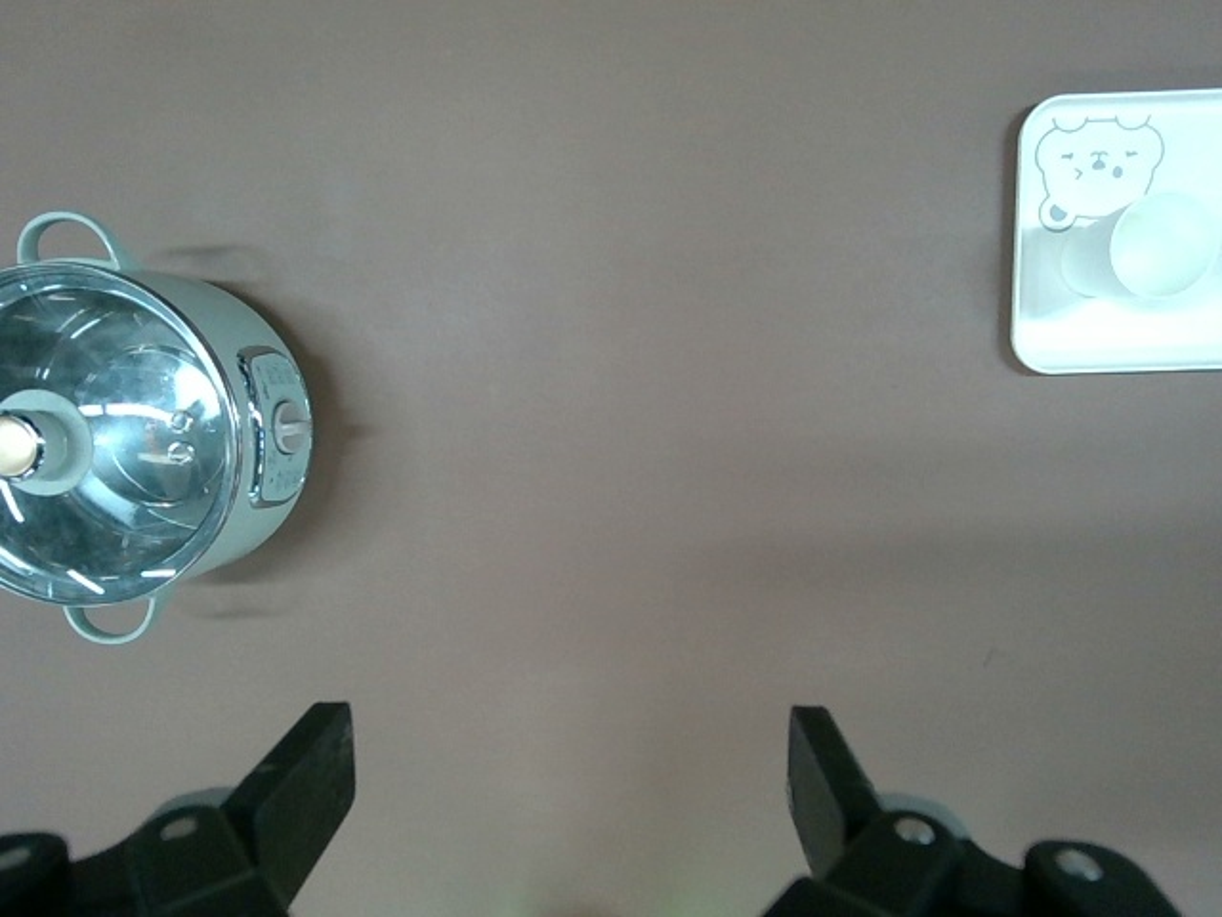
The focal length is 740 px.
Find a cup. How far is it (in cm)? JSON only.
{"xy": [1156, 251], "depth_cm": 57.0}
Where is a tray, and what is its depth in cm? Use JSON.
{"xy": [1108, 344], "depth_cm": 61.5}
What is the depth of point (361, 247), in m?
0.623
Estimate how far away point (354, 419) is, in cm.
64.2
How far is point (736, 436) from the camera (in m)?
0.637
